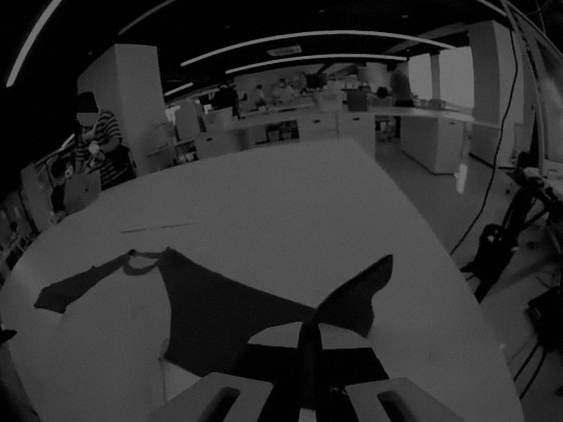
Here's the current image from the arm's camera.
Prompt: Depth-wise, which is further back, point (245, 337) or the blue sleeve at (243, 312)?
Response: blue sleeve at (243, 312)

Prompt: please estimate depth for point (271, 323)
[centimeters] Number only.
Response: 21.8

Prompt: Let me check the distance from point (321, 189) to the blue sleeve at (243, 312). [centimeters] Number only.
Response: 33.8

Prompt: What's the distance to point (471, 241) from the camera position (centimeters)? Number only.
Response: 121.6

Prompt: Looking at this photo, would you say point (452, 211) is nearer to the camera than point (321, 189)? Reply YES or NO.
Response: NO

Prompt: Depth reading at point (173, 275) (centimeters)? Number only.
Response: 31.4

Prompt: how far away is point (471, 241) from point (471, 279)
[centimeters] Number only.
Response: 47.1

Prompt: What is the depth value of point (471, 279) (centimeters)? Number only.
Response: 91.8

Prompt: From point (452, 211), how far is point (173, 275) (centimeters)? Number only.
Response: 214.1

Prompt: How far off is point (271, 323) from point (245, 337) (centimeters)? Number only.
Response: 3.3

